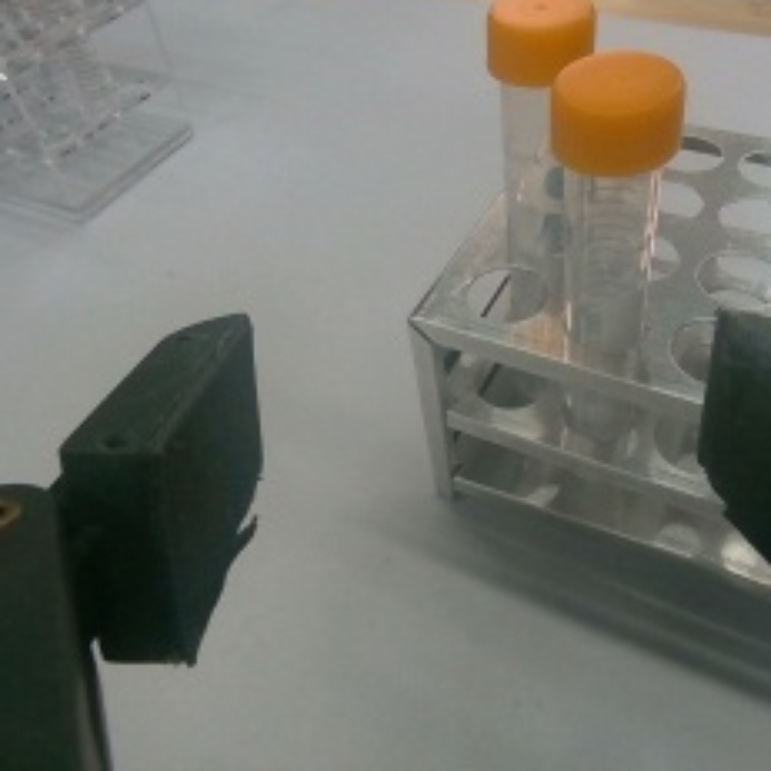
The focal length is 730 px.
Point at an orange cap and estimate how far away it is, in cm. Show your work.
Location: (619, 91)
Edges: (552, 113), (682, 113)
Apparent span = 682 - 552 = 130 px
True span ≈ 2.0 cm
Depth = focal length * true span / apparent span = 730 * 2.0 / 130 = 11.2 cm
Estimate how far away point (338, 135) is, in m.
0.360
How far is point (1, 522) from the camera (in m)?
0.067
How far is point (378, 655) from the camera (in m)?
0.186
